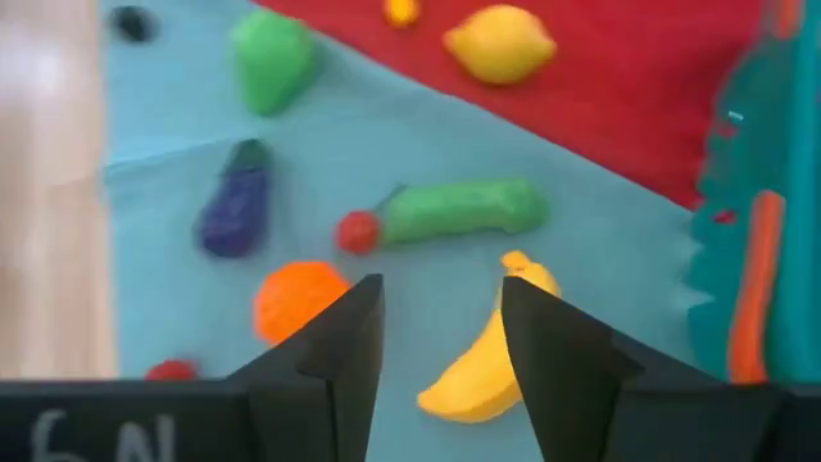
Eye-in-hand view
The image puts the banana at (481,359) at a depth of 19.9 cm.
The longest measurement of the cucumber at (458,209) is around 9.3 cm.
To grasp the cucumber at (458,209), the gripper must open about 2.8 cm.
Going straight from the banana at (481,359) to the cucumber at (458,209) covers 7.6 cm.
